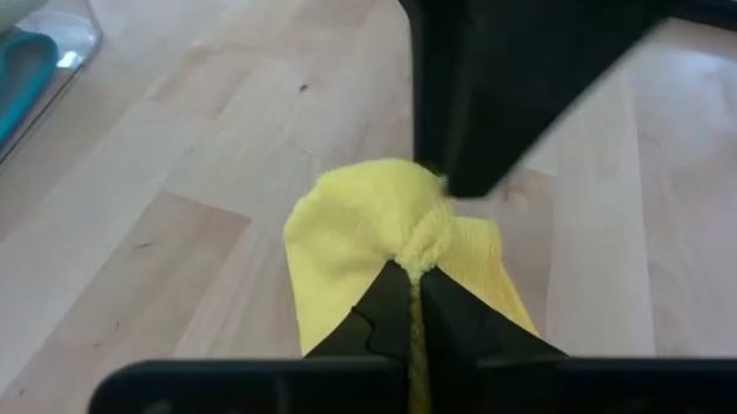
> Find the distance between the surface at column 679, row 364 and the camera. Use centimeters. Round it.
~3 cm
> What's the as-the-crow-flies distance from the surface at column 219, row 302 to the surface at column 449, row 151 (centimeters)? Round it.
~11 cm
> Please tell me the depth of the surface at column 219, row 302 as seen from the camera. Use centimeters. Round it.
~16 cm
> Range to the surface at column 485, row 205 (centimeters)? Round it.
~20 cm
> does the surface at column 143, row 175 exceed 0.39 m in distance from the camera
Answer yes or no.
No
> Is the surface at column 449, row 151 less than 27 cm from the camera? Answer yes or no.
Yes
